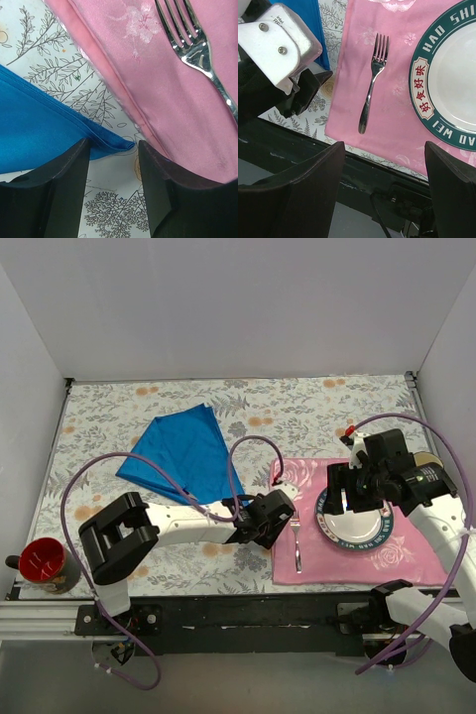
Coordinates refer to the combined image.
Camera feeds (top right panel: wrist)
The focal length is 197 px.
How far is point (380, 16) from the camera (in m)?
0.27
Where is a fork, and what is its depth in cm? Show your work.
Pixel: (373, 83)
Opposite edges: (364, 133), (384, 35)
Apparent size = sqrt((384 - 364)^2 + (133 - 35)^2) = 100 px
Real size: about 16.0 cm
Depth = focal length * real size / apparent size = 197 * 16.0 / 100 = 31.5 cm
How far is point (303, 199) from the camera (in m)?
0.08
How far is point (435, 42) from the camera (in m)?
0.26
